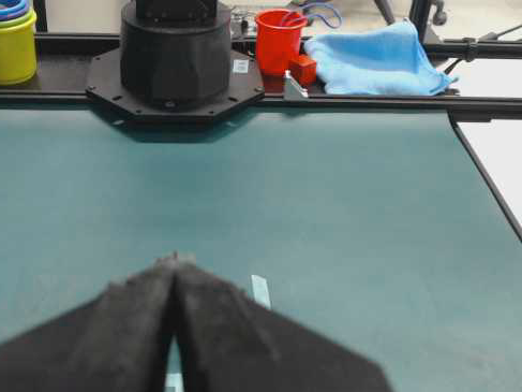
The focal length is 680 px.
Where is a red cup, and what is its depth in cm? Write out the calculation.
Location: (278, 40)
Endpoints: (256, 42), (299, 42)
Size in pixels = 299 − 256 = 43 px
True size ≈ 5.3 cm
Distance from the camera = focal length × true size ÷ size in pixels = 680 × 5.3 ÷ 43 = 83.8 cm
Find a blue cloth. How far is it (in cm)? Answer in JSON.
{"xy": [374, 56], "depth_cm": 88.4}
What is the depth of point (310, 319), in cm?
52.0
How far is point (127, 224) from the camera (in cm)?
62.9
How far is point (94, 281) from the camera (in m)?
0.557
